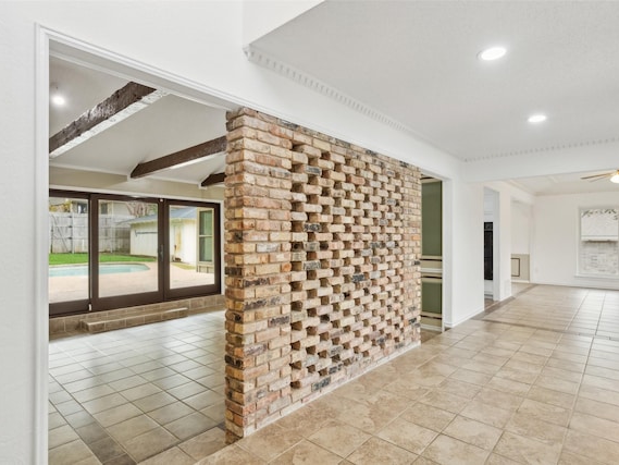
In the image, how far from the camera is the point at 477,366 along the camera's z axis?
341cm

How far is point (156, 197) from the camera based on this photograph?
20.4 feet

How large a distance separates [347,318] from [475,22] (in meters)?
2.23

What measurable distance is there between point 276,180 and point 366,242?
4.08 ft

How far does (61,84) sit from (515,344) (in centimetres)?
536

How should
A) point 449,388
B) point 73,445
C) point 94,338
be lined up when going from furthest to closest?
point 94,338, point 449,388, point 73,445

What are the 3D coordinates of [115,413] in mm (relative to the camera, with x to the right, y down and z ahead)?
(-1450, 1355, 2750)

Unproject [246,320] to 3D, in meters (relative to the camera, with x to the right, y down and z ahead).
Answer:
(-0.38, 0.53, 2.19)

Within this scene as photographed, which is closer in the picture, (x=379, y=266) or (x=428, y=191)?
(x=379, y=266)

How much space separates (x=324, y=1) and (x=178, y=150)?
3833mm

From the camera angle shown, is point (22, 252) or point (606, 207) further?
point (606, 207)

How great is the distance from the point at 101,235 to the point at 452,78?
532 cm

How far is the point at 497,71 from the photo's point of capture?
242 centimetres

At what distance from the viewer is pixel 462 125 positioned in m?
3.58

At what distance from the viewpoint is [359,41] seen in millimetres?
2085

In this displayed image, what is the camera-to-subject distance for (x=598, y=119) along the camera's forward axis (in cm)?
330

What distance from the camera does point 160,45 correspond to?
183cm

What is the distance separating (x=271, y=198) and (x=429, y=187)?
3.37 m

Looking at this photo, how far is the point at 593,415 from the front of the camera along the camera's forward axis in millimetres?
2456

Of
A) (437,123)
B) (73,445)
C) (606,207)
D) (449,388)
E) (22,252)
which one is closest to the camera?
(22,252)

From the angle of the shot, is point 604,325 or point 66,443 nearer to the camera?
point 66,443

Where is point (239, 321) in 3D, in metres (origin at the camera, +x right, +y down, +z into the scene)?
(-0.42, 0.54, 2.19)

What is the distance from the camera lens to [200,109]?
13.8 ft
